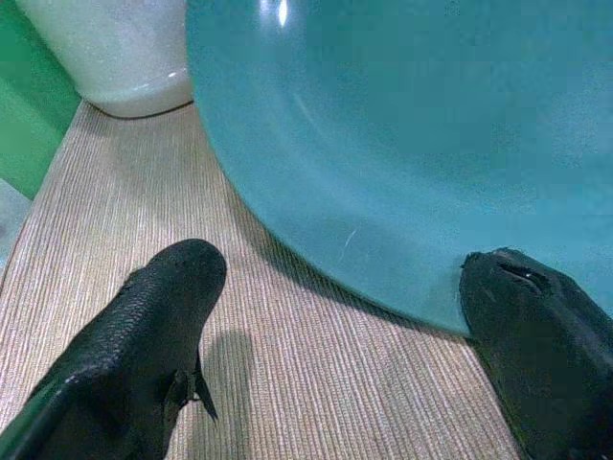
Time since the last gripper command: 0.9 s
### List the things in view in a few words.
Teal dish, white container, green object, black gripper fingers, beige ribbed surface

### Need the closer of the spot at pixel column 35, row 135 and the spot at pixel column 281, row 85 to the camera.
The spot at pixel column 281, row 85.

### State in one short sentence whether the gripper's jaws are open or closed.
The gripper's jaws are open.

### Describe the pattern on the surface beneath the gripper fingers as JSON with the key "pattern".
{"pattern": "fine parallel lines"}

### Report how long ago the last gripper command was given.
0.9 s ago

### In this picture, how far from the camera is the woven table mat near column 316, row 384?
Roughly 10.7 cm.

